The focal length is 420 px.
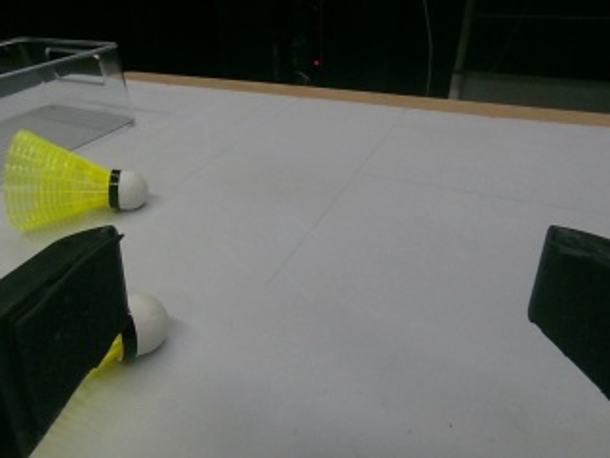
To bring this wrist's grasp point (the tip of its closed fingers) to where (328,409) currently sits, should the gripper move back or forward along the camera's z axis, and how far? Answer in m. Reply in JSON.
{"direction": "forward", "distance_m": 0.044}

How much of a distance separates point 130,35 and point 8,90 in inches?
40.74

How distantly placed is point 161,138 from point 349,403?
0.304 m

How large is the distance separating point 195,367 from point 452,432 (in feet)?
0.336

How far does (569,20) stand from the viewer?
123.5 cm

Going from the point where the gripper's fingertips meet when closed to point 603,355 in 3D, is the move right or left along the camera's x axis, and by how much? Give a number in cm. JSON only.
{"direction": "right", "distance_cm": 4.3}

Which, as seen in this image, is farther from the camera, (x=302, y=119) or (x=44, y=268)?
(x=302, y=119)

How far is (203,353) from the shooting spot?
17.8 centimetres

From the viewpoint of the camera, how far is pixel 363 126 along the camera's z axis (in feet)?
1.256

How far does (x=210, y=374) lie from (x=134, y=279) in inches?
3.10

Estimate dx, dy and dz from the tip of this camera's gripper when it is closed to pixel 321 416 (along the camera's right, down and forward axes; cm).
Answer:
(0.0, 6.3, 4.1)

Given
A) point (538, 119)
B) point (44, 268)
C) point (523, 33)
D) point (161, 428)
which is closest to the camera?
point (44, 268)

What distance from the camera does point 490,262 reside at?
224mm

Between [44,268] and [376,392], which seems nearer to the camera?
[44,268]

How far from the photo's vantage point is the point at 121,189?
262mm

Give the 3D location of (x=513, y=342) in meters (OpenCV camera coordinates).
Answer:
(0.090, 0.049, 0.180)

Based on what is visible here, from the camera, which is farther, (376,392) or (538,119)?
(538,119)

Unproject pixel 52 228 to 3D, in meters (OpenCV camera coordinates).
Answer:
(-0.163, -0.001, 0.261)

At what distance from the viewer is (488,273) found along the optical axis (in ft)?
0.709

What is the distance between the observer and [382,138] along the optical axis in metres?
0.360

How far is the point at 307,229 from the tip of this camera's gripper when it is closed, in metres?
0.140

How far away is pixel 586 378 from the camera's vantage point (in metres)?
0.165

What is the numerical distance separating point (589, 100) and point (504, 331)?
4.716ft

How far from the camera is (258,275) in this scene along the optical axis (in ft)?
0.717

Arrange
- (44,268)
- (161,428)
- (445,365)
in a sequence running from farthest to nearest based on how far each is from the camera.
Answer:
(445,365) > (161,428) > (44,268)

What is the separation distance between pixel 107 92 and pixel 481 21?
1.312m

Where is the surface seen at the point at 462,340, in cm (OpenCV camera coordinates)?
(6.8, 4.8, 18.2)
